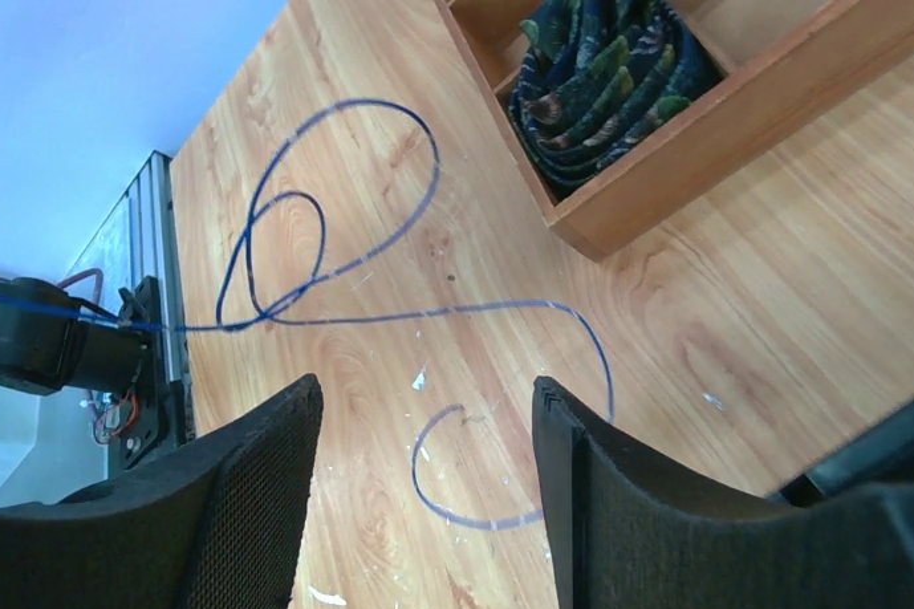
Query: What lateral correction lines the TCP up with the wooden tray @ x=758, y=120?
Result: 12.6 centimeters to the right to line up with the wooden tray @ x=758, y=120.
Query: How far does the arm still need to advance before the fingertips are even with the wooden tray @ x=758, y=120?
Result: Approx. 12.1 centimeters.
